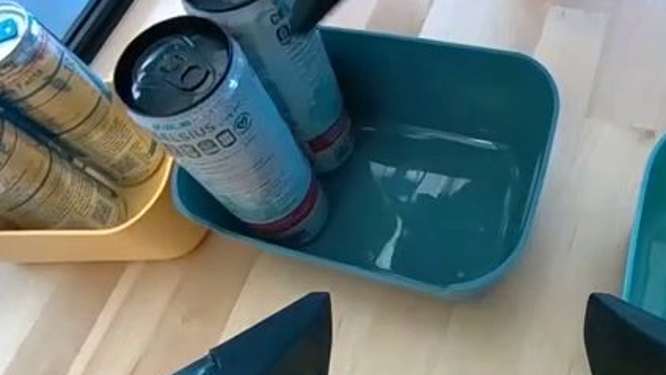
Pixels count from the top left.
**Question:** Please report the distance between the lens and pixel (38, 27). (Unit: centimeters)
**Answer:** 32.3

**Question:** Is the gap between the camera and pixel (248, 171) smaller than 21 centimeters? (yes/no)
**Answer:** No

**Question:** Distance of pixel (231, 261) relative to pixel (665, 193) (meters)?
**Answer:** 0.284

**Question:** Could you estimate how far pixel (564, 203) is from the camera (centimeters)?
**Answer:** 31.8

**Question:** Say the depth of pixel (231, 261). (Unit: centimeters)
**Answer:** 36.5

